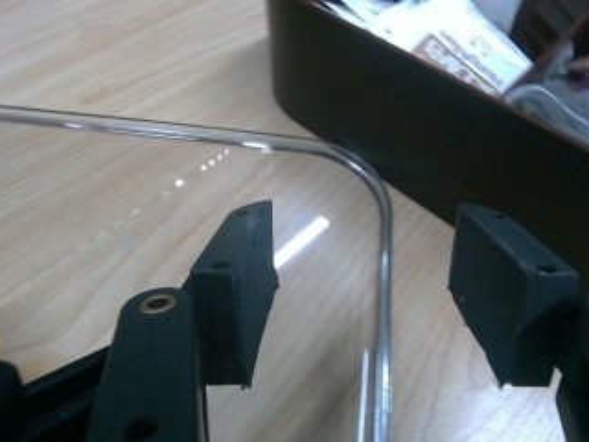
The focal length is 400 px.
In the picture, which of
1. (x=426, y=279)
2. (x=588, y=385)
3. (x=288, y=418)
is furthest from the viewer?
(x=426, y=279)

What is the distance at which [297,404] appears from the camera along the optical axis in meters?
0.129

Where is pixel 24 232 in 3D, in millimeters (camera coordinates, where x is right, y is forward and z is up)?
(-108, 169, -5)

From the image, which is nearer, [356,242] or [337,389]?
[337,389]

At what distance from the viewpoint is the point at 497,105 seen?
0.119 metres

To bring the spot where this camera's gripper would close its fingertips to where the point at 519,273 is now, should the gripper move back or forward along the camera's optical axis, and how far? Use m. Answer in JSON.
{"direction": "back", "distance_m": 0.042}

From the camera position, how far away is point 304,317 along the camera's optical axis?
146mm

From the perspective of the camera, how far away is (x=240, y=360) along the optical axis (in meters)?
0.076

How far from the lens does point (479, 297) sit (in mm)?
86

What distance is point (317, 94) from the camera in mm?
180

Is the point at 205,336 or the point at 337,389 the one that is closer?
the point at 205,336

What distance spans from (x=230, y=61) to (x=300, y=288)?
0.151 meters

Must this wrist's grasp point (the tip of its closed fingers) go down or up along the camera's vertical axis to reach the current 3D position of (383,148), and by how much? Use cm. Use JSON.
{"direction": "up", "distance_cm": 3.9}

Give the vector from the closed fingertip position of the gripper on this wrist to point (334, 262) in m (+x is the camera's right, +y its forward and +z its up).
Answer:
(-0.003, 0.046, -0.009)

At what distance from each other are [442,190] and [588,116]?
60mm

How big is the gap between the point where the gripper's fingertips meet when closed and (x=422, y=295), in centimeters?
5.2

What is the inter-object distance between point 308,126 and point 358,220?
0.059m

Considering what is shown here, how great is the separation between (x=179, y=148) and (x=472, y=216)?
147mm

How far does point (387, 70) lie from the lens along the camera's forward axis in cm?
14.4

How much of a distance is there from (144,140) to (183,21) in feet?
0.361

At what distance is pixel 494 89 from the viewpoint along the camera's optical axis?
17.8 centimetres

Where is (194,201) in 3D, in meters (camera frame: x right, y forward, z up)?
(-0.043, 0.177, 0.008)

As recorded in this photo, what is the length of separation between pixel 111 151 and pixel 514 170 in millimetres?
173

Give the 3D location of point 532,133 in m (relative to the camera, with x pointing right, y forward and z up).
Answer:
(0.073, 0.116, 0.027)

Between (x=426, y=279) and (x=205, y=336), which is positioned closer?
(x=205, y=336)

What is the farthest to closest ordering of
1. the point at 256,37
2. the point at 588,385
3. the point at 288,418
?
1. the point at 256,37
2. the point at 288,418
3. the point at 588,385

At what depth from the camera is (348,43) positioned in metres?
0.149
